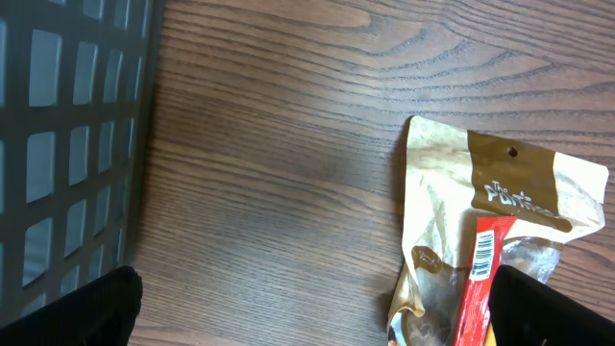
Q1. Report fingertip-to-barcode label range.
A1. around 15.4 cm

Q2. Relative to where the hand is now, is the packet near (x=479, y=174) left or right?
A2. right

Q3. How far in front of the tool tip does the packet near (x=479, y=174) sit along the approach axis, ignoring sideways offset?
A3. around 11.7 cm

